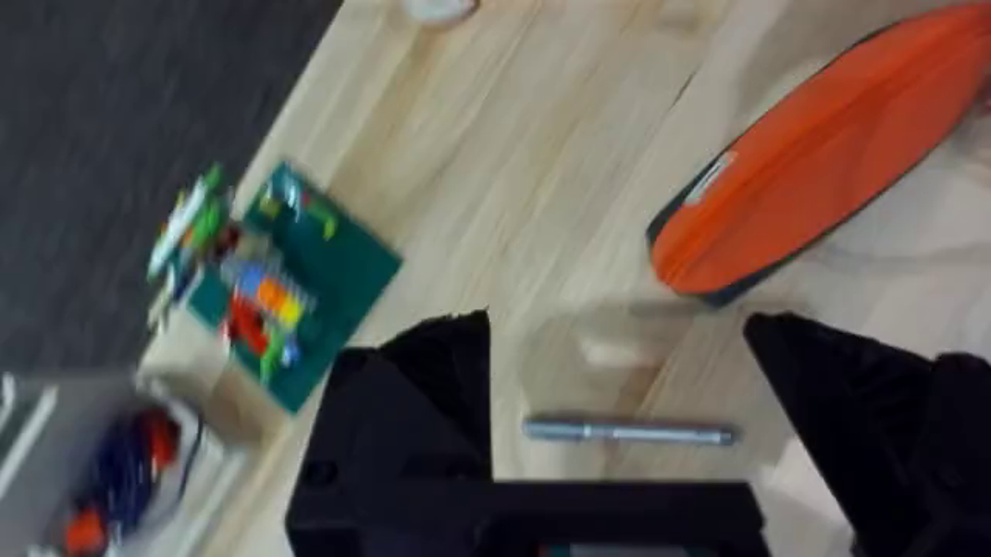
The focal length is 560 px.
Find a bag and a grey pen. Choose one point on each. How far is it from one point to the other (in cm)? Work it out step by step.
Bag: pixel (819, 147), depth ≈ 29.8 cm
Grey pen: pixel (629, 433), depth ≈ 38.8 cm
Offset in the image plane ≈ 19.2 cm
Depth offset = 38.8 − 29.8 = 9.0 cm
Straight-line distance = √(offset in the image plane² + depth offset²) = √(19.2² + 9.0²) = 21.2 cm
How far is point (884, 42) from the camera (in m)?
0.316
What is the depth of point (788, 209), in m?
0.320
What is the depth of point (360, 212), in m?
0.487
